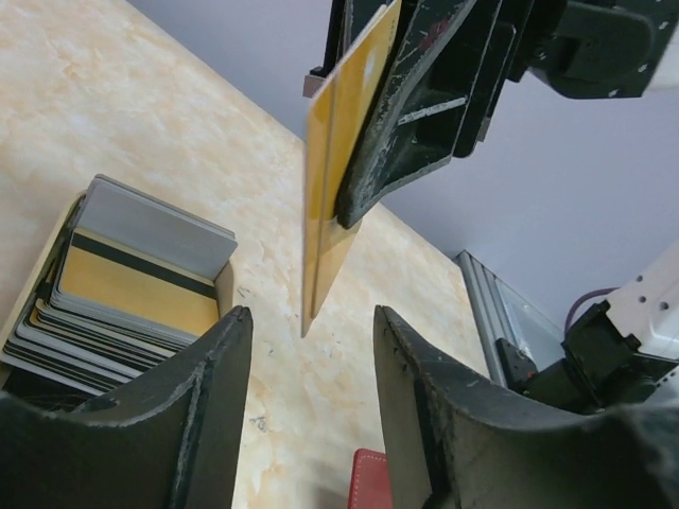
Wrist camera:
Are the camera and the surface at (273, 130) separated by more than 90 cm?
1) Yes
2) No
2) No
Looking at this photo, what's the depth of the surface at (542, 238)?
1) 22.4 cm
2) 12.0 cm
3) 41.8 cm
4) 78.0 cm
4) 78.0 cm
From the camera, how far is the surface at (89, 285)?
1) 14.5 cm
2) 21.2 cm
2) 21.2 cm
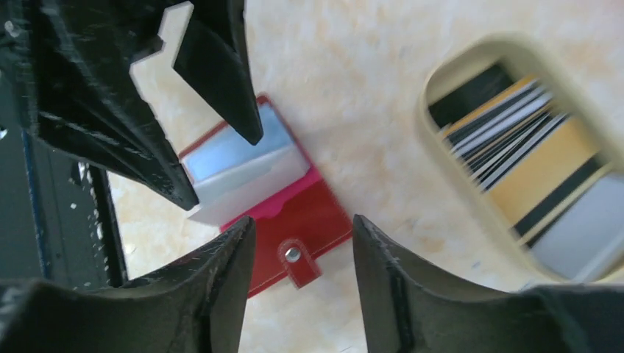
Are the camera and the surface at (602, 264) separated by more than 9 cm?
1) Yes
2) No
1) Yes
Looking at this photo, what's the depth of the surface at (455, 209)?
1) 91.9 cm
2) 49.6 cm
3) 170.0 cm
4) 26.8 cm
4) 26.8 cm
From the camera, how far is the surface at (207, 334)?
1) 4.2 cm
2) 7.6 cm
2) 7.6 cm
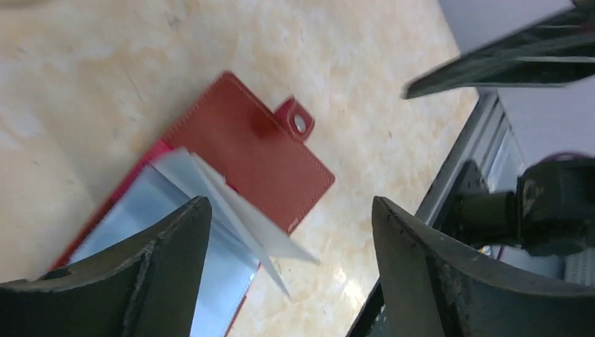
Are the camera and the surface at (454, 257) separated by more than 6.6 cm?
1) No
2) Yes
2) Yes
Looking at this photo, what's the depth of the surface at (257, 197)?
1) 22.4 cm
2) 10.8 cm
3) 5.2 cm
1) 22.4 cm
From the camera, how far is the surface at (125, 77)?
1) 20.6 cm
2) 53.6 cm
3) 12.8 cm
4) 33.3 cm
1) 20.6 cm
